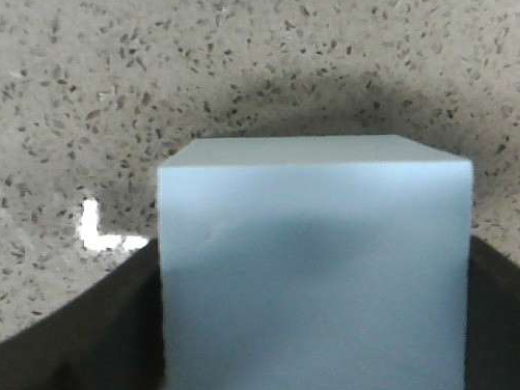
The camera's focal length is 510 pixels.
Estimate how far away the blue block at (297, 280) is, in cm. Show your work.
Real span ≈ 5.9 cm
Edges: (163, 280), (466, 280)
Span in pixels = 466 - 163 = 303 px
Depth = focal length × real span / span in pixels = 510 × 5.9 / 303 = 9.9 cm
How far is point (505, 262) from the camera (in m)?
0.097
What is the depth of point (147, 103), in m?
0.150
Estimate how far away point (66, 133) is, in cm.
14.8
